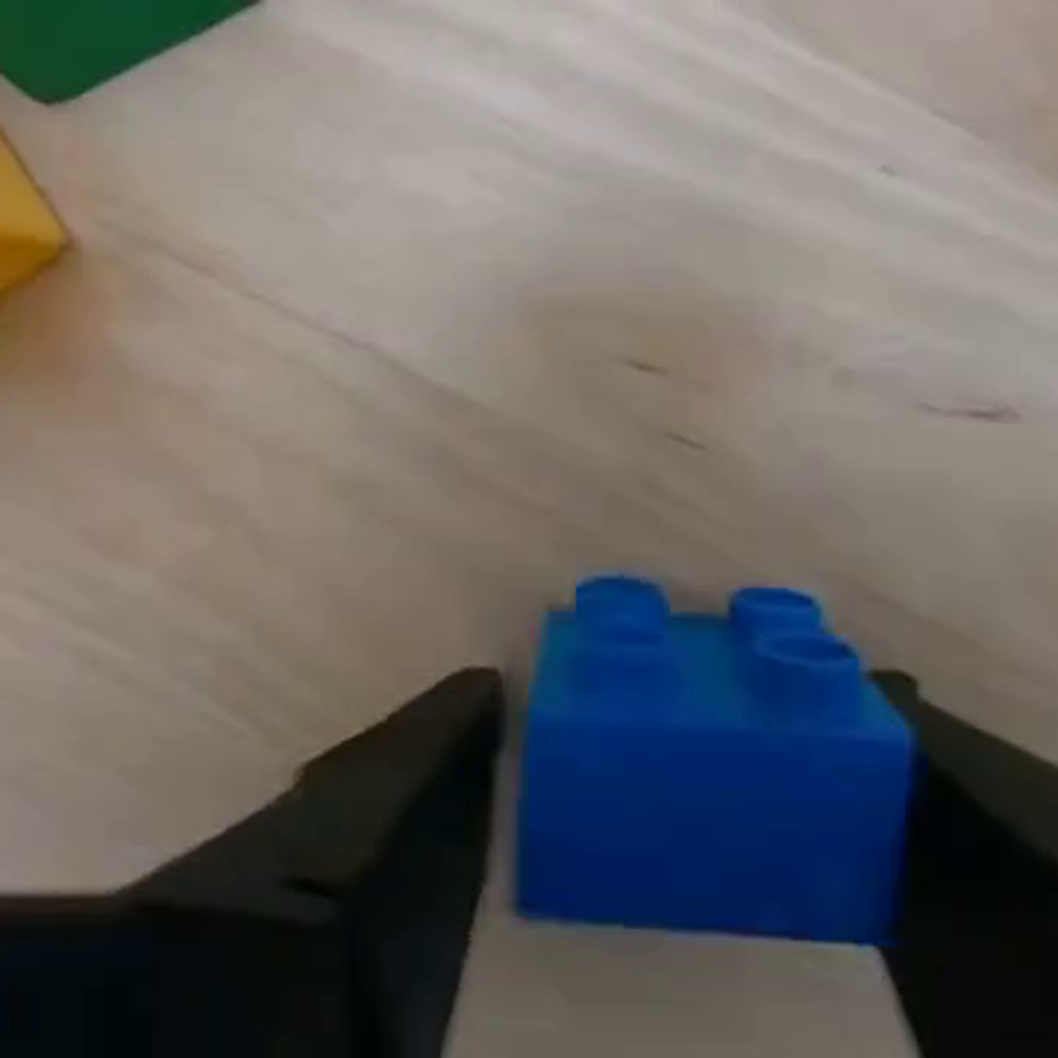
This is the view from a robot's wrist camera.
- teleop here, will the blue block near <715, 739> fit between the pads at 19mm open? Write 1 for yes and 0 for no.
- 0
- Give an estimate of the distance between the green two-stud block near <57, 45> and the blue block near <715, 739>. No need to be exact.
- ~84mm
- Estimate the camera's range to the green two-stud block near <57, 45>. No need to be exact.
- ~85mm
